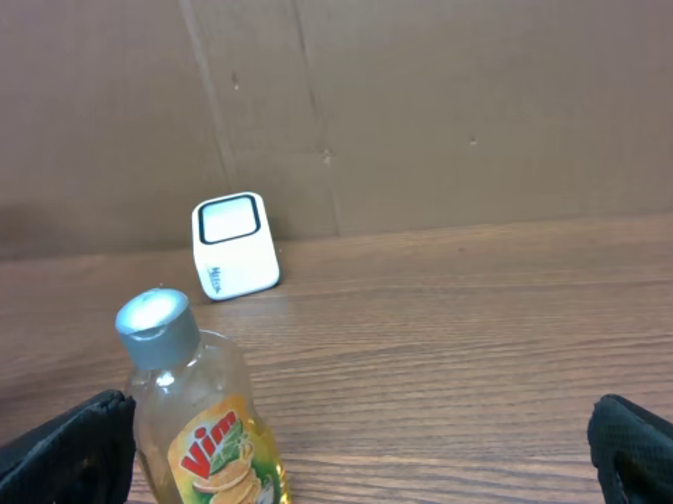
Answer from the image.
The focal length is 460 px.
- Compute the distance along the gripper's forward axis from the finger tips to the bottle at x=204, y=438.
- 8 centimetres
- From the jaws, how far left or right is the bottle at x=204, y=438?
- 8 centimetres left
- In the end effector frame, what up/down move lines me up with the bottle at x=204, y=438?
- 10 centimetres down
